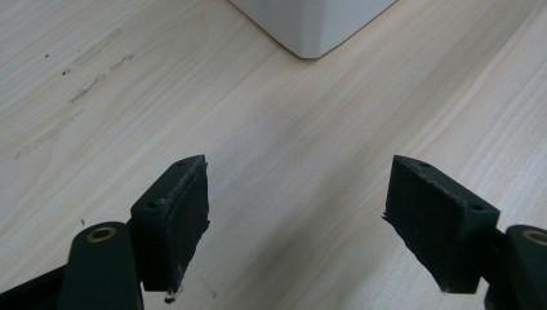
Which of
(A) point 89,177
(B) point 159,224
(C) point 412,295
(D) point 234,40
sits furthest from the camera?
(D) point 234,40

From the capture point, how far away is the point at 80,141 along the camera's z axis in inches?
6.77

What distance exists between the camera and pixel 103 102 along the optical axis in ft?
0.592

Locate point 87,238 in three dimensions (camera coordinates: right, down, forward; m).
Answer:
(-0.043, 0.019, 0.063)

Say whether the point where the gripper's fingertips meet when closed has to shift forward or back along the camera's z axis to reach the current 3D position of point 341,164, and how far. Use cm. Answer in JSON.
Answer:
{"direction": "forward", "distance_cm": 4.2}

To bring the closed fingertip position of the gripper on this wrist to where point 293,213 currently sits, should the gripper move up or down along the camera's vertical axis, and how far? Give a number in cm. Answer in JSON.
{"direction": "down", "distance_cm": 2.3}

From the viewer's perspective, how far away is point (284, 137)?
0.536ft

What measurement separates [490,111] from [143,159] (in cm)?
20.4

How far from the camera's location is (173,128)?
170 millimetres

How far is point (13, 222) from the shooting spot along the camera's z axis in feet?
0.513

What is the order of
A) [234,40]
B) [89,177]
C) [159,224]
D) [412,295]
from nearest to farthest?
[159,224] → [412,295] → [89,177] → [234,40]

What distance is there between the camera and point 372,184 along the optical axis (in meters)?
0.151

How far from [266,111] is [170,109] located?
6.0 centimetres

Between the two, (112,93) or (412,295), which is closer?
(412,295)

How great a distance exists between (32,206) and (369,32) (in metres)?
0.231

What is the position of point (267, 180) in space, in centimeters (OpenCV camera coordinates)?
(-0.3, 1.4, 15.5)

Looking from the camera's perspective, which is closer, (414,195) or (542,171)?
(414,195)

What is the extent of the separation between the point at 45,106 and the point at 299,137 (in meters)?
0.168

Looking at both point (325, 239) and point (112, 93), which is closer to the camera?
point (325, 239)

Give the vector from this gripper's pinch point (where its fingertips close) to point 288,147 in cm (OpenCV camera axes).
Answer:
(-0.1, -1.2, 4.7)

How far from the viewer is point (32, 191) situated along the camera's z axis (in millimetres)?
162

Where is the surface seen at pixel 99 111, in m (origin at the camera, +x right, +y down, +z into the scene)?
(-0.111, -0.028, 0.178)

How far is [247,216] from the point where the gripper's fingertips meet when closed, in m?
0.049

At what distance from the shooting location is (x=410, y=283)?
13.3 centimetres

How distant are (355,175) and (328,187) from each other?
17mm

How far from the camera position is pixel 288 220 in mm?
147

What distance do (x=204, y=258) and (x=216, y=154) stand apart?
0.187 ft
